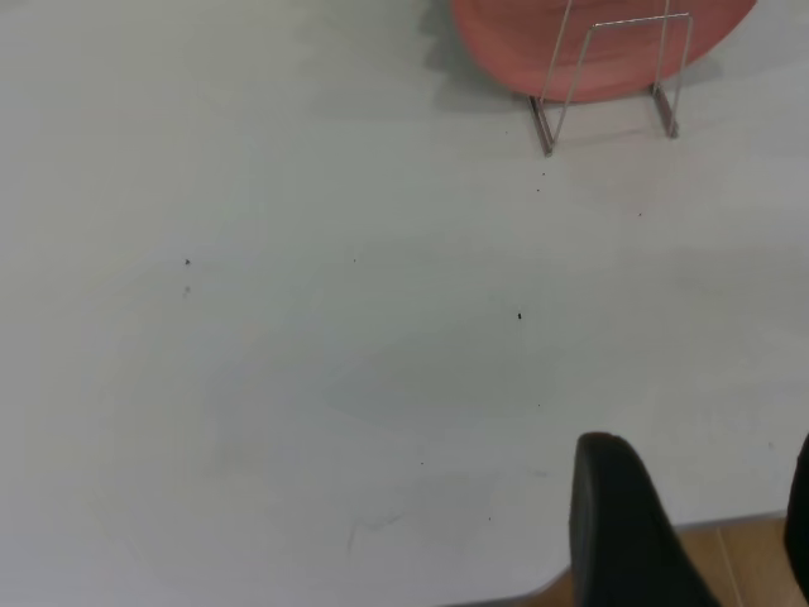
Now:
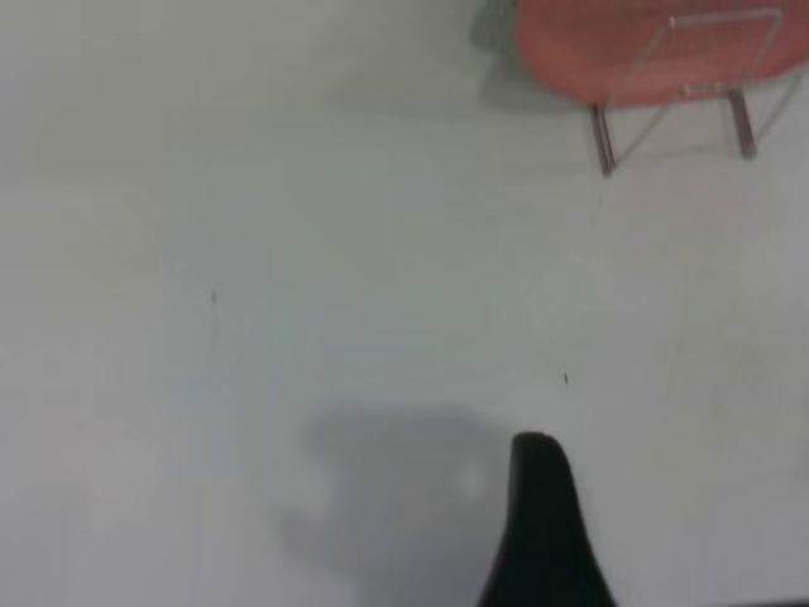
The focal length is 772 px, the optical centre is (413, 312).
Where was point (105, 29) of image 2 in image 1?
[111, 66]
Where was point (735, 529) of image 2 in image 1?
[698, 451]
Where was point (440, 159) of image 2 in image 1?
[399, 150]
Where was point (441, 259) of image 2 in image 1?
[400, 227]
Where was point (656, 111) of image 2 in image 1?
[588, 108]
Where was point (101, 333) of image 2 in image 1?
[76, 298]
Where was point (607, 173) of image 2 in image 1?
[548, 155]
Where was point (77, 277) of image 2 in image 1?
[60, 253]
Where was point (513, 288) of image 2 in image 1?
[467, 248]
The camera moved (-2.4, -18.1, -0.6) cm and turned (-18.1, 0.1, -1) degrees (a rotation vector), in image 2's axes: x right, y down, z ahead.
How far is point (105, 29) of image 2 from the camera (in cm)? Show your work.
Same point in image 1: (111, 66)
Lens distortion: small
Without the rotation = (111, 66) rotated by (18.1, -0.1, 1) degrees = (64, -251)
Disparity in y = -251 − 29 = -280 px
Pixels from centre = -251 − 312 = -563 px
Depth = (focal length × move down − pixels from centre × move ahead) ÷ disparity = (772 × (-18.1) − (-563) × (-0.6)) ÷ (-280) = (-13973.2 − 337.8) ÷ (-280) = -14311 ÷ (-280) = 51.1 cm
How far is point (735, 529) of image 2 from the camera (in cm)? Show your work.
Same point in image 1: (698, 451)
Lens distortion: small
Without the rotation = (698, 451) rotated by (18.1, -0.1, 1) degrees = (694, 210)
Disparity in y = 210 − 529 = -319 px
Pixels from centre = 210 − 312 = -102 px
Depth = (focal length × move down − pixels from centre × move ahead) ÷ disparity = (772 × (-18.1) − (-102) × (-0.6)) ÷ (-319) = (-13973.2 − 61.2) ÷ (-319) = -14034.4 ÷ (-319) = 44.0 cm
